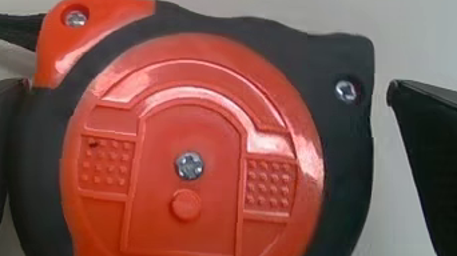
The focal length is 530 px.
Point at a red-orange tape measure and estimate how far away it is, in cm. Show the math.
Position in the image: (187, 191)
Edge pixels: (17, 151), (366, 212)
Size in pixels = sqrt((366 - 17)**2 + (212 - 151)**2) = 354 px
Physical size ~ 5.6 cm
Depth = focal length * physical size / size in pixels = 530 * 5.6 / 354 = 8.4 cm
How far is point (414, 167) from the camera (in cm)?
9.2
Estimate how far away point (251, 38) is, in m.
0.090
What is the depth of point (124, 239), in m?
0.077
